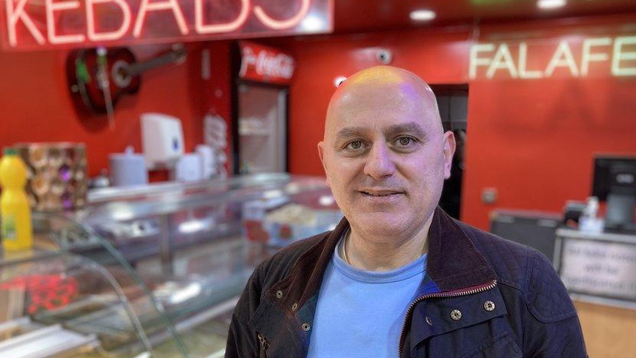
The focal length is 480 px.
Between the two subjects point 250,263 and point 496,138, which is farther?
point 496,138

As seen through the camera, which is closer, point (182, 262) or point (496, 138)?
point (182, 262)

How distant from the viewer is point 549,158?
16.2 ft

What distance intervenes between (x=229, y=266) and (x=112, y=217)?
0.74 meters

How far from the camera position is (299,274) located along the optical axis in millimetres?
831

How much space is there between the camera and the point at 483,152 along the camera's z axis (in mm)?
5185

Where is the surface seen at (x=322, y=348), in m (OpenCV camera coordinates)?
(0.01, 0.27, 0.75)

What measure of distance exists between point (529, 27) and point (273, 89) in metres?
3.30

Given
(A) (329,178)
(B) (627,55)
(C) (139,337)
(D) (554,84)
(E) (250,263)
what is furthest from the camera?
(D) (554,84)

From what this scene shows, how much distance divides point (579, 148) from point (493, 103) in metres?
4.35

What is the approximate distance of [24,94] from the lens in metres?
4.09

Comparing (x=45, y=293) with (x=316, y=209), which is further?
(x=316, y=209)

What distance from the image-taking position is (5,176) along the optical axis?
2130 millimetres

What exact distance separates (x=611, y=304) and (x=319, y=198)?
206 cm

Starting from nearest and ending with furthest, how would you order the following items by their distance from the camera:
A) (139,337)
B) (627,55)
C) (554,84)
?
(627,55) < (139,337) < (554,84)

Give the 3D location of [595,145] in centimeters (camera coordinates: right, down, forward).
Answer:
(279, -34, 478)

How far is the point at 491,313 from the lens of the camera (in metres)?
0.69

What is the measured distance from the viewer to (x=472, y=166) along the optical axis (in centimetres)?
513

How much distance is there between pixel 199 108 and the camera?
5.97 metres

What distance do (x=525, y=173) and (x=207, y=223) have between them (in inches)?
138

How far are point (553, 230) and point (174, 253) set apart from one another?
2513 millimetres

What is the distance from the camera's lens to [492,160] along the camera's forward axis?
517 cm

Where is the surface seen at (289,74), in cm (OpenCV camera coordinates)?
(-16, -61, 282)
